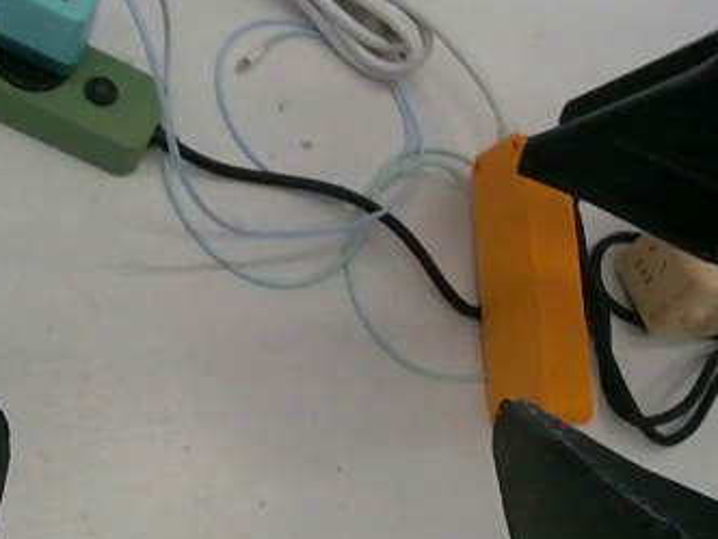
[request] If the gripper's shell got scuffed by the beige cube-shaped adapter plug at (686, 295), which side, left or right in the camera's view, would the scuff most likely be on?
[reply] Right
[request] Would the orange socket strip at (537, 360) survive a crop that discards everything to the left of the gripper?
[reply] Yes
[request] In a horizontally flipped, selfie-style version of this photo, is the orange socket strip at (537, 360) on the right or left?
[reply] Left
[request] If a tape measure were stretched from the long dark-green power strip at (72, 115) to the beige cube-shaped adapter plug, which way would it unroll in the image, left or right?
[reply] Right
